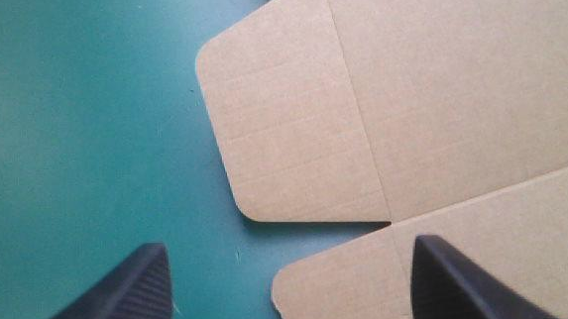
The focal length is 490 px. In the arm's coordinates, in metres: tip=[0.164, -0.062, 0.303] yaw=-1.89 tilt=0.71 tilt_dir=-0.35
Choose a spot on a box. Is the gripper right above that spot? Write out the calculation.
Box: pixel (468, 109)
Where the gripper would land: (280, 306)
Error right in the image ≈ 0.137 m
Error up in the image ≈ 0.131 m
Image right, in the arm's axes = (cos(yaw), sin(yaw)) = (cos(-1.89), sin(-1.89)) = (-0.314, -0.949)
Image up, in the arm's axes = (-sin(yaw), cos(yaw)) = (0.949, -0.314)
Move = error right × image right + error up × image up = 0.137 × (-0.314, -0.949) + 0.131 × (0.949, -0.314) = (0.081, -0.171) m
Target = tip + move = (0.164, -0.062) + (0.081, -0.171) = (0.245, -0.233) m
Distance to move = √(0.081² + (-0.171)²) = 0.189 m
Lined up (within 0.02 m)? 0.189 ≥ 0.02, so no
